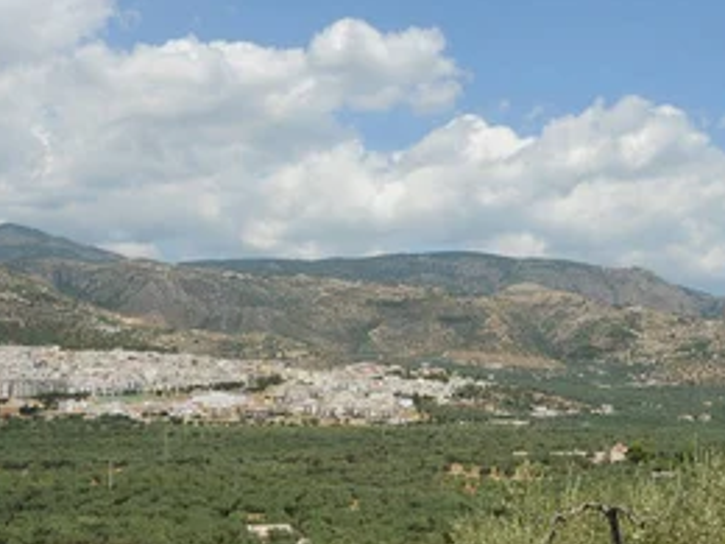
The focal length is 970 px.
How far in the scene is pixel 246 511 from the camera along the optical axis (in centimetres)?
7160

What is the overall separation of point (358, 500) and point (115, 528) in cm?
2055

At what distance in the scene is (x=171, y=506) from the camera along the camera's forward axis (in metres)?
71.9

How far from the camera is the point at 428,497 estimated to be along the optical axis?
74.6 m

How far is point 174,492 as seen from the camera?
257ft

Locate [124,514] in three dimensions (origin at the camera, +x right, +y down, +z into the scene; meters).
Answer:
(-16.43, 17.00, 68.13)

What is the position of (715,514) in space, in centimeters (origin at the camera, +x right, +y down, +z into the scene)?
(552, 379, 1440)

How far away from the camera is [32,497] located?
2951 inches

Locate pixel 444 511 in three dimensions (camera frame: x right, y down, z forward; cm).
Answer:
(592, 1725, 6802)

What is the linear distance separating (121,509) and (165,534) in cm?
1106

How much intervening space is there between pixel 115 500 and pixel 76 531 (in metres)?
13.8

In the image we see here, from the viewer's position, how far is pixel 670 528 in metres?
14.0

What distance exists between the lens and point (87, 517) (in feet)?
218

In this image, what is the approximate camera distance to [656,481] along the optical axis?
15952 mm

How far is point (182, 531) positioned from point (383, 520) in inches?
534

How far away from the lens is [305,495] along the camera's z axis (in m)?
76.7
